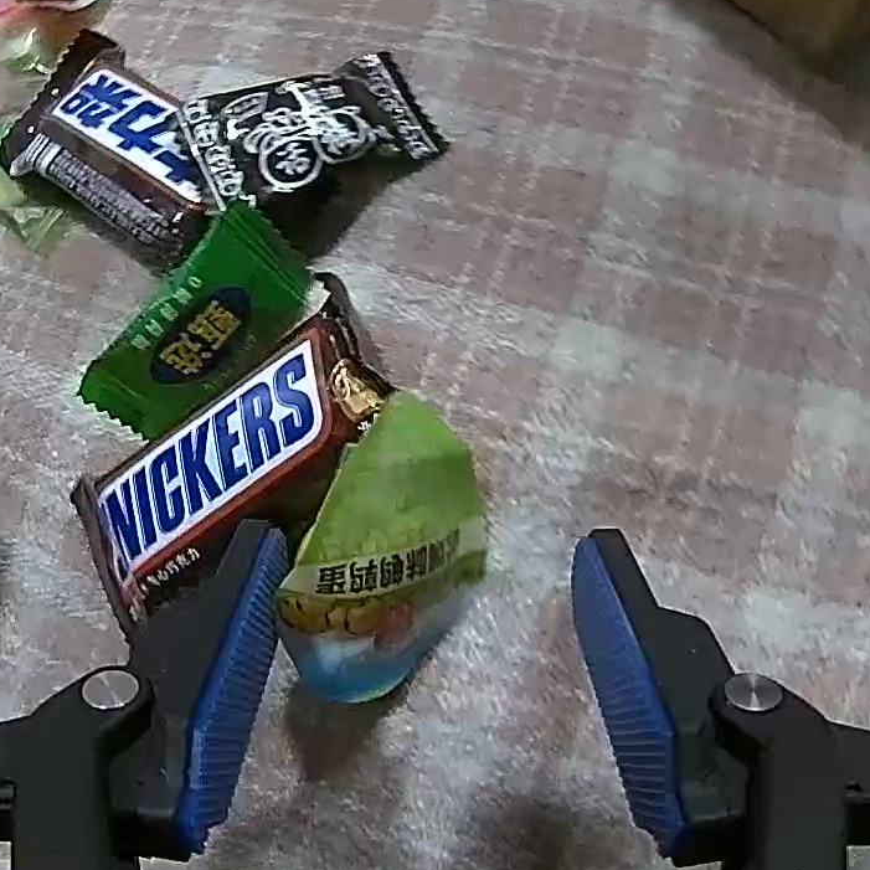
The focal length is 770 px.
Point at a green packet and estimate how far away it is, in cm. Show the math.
Location: (233, 297)
Edges: (123, 422), (282, 238)
Span in pixels = sqrt((282 - 123)**2 + (422 - 238)**2) = 243 px
Actual span ~ 4.6 cm
Distance = focal length * actual span / span in pixels = 770 * 4.6 / 243 = 14.6 cm
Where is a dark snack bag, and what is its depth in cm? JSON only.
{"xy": [268, 139], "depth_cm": 13.9}
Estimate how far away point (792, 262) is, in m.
0.135
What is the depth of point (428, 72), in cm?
15.7
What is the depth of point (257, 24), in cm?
16.8
